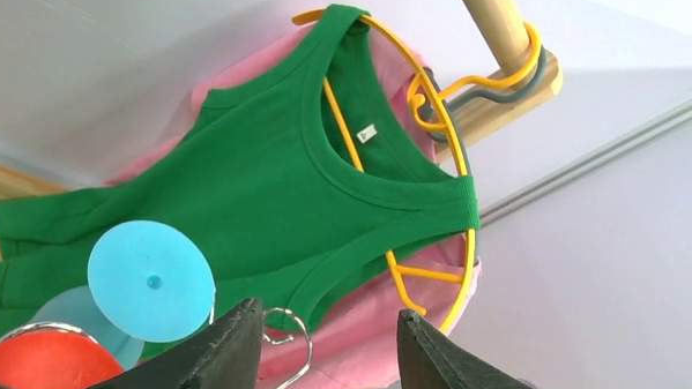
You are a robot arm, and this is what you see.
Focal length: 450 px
Is the pink garment at pixel <354, 339> inside 5 inches of the manipulator's finger tips? -> No
